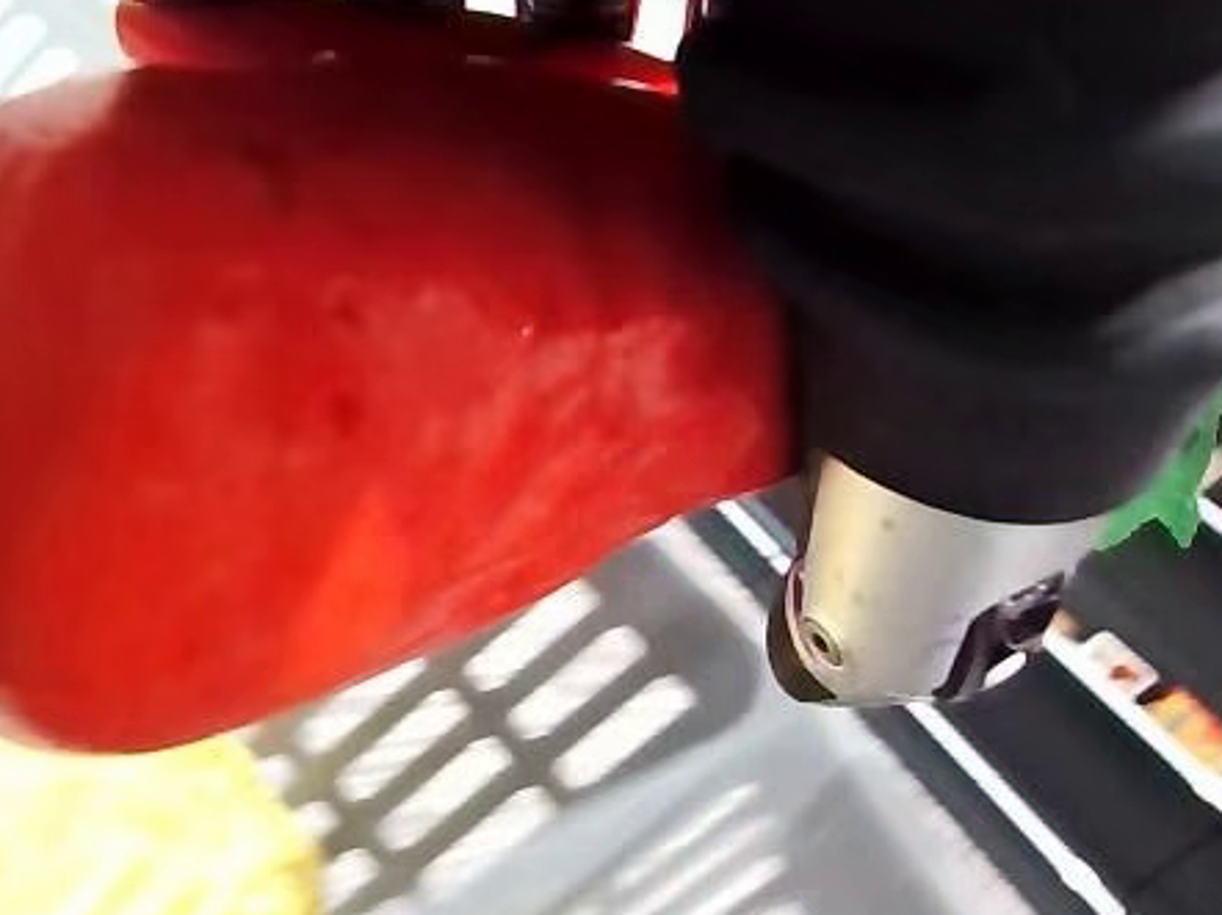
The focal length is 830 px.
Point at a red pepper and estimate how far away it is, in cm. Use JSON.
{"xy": [333, 327], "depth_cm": 5.7}
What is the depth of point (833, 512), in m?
0.08
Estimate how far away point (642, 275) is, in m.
0.07
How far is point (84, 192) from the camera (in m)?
0.06
